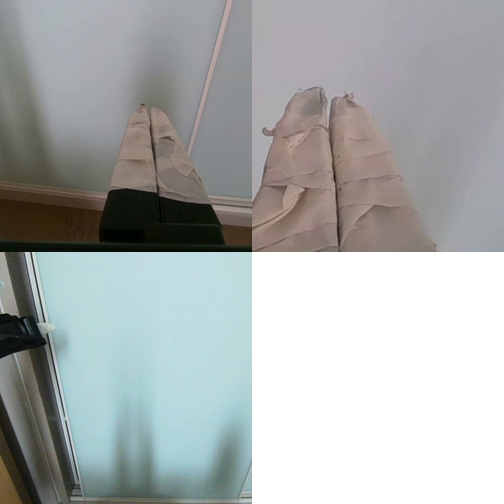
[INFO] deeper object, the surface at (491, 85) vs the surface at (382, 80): The surface at (491, 85).
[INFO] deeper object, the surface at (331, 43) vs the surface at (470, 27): The surface at (470, 27).
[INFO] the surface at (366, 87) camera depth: 353 mm.
